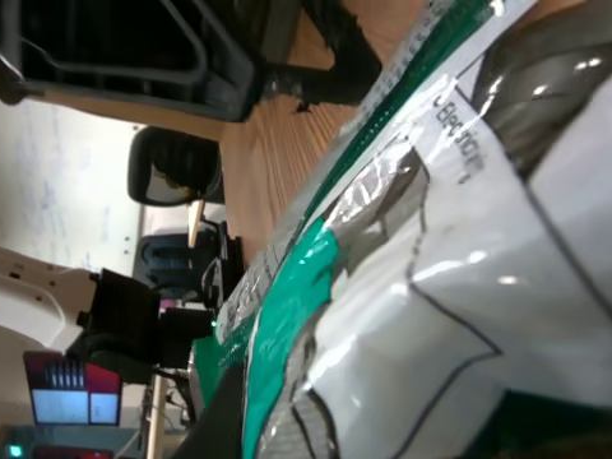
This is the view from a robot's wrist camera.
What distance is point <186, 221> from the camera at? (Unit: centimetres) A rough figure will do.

Around 281 cm

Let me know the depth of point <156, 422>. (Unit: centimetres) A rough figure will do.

Around 140 cm

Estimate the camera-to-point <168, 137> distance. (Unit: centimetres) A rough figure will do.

Around 146 cm

